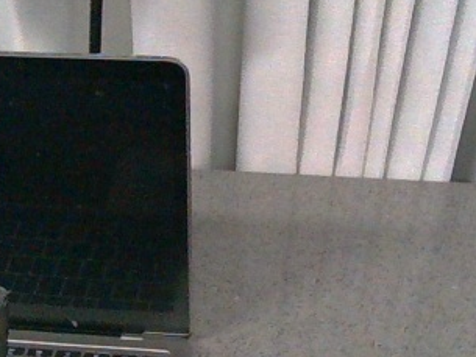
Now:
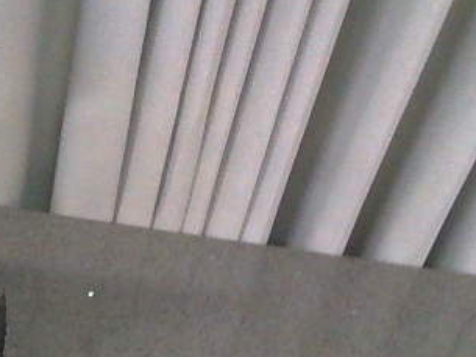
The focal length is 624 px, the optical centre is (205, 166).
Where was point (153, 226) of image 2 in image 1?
[335, 173]
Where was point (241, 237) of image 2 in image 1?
[423, 176]
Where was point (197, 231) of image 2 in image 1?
[378, 174]
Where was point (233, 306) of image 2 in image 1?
[424, 238]
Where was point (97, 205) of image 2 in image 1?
[280, 158]
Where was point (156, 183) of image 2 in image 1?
[334, 131]
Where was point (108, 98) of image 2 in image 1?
[281, 55]
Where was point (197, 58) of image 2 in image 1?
[362, 3]
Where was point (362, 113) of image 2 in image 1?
out of view
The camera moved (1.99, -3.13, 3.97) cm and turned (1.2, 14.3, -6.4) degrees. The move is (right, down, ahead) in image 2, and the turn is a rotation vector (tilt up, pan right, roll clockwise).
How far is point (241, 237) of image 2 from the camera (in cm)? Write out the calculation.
In image 1: (423, 176)
Lens distortion: small
Corrected for the turn = (423, 176) rotated by (-1.2, -14.3, 6.4) degrees = (257, 203)
Shift in y = 203 − 237 = -34 px
Pixels from centre = 203 − 166 = 37 px
Depth = (focal length × move down − pixels from centre × move ahead) / shift = (624 × (-3.13) − 37 × 3.97) / (-34) = (-1953.12 − 146.89) / (-34) = -2100.01 / (-34) = 61.8 cm
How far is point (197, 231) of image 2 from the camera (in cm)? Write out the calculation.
In image 1: (378, 174)
Lens distortion: small
Corrected for the turn = (378, 174) rotated by (-1.2, -14.3, 6.4) degrees = (216, 197)
Shift in y = 197 − 231 = -34 px
Pixels from centre = 197 − 166 = 31 px
Depth = (focal length × move down − pixels from centre × move ahead) / shift = (624 × (-3.13) − 31 × 3.97) / (-34) = (-1953.12 − 123.07) / (-34) = -2076.19 / (-34) = 61.1 cm
